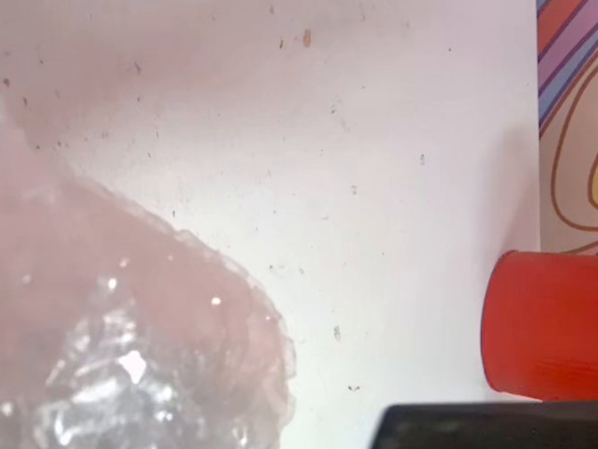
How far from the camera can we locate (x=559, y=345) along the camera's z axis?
0.430 m

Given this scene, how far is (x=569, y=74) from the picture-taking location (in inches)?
22.92

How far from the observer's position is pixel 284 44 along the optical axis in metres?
0.270

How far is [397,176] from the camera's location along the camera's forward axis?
0.354m

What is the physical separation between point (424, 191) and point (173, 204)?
20.4cm

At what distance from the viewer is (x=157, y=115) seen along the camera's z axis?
0.210 m

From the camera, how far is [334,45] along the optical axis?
0.300m

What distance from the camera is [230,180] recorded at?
24.1cm

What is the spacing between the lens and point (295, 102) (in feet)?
0.906

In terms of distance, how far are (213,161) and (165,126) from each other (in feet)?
0.088

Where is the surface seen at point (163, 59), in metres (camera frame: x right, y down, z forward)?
(-0.050, -0.054, 0.212)

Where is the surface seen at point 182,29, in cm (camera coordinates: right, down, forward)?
(-4.4, -6.6, 22.0)

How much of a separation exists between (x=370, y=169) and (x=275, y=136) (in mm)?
82

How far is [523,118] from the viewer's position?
1.691ft

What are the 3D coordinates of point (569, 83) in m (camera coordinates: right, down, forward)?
(0.224, -0.110, 0.584)
